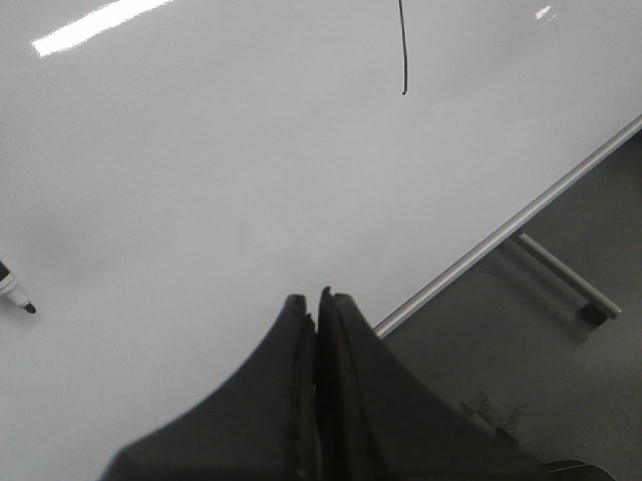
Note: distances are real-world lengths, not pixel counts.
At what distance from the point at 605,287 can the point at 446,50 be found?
994 millimetres

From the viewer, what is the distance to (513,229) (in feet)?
1.78

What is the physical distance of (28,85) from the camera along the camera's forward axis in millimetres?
300

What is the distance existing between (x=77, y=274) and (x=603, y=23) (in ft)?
1.86

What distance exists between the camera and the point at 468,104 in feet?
1.55

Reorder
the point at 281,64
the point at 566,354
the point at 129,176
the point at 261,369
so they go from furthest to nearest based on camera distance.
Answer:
the point at 566,354, the point at 281,64, the point at 129,176, the point at 261,369

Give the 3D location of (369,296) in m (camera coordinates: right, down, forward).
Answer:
(0.046, 0.072, 0.471)

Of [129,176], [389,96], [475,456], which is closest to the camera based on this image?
[475,456]

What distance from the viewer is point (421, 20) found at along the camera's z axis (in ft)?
1.37

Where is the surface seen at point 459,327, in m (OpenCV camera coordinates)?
(0.321, 0.249, 1.153)

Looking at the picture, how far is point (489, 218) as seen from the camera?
20.73 inches

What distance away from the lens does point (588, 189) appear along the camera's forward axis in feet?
4.45

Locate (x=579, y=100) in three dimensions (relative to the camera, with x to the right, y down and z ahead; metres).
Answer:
(0.285, -0.132, 0.552)

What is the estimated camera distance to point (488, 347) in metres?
1.12

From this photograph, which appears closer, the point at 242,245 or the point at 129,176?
the point at 129,176

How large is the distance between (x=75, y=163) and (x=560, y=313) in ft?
3.72

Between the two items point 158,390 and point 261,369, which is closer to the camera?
point 261,369

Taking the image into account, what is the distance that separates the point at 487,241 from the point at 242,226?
10.88 inches

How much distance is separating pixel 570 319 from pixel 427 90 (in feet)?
3.04

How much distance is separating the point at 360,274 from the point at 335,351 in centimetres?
36.9

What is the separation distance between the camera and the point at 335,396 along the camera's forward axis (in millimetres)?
86

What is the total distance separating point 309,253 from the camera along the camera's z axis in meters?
0.43

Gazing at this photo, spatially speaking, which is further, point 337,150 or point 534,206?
point 534,206
